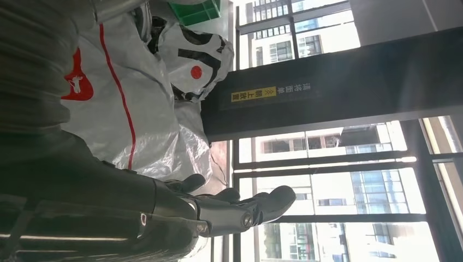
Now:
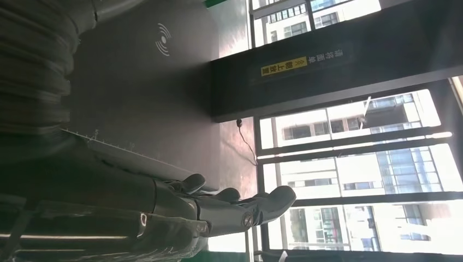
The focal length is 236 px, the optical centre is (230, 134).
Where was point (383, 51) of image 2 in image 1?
[347, 88]
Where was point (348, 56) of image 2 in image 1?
[315, 90]
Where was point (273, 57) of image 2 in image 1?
[245, 83]
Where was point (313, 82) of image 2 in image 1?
[281, 113]
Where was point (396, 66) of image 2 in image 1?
[359, 105]
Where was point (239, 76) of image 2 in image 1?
[210, 99]
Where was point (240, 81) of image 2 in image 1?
[211, 104]
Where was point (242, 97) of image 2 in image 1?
[211, 121]
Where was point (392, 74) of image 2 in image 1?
[355, 112]
